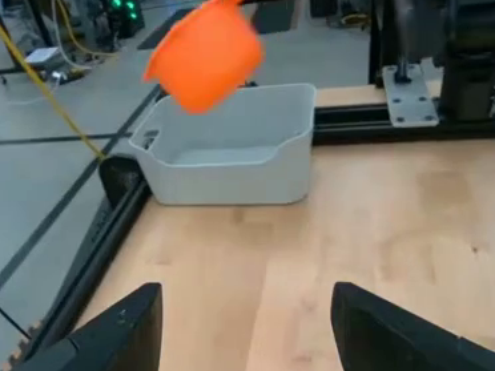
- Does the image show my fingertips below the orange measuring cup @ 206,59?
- Yes.
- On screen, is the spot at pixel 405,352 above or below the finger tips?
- Below.
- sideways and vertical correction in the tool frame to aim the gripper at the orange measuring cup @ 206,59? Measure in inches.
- Left 0.4 inches; up 2.6 inches.
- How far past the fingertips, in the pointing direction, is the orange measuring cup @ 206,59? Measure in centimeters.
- ~23.0 centimeters.
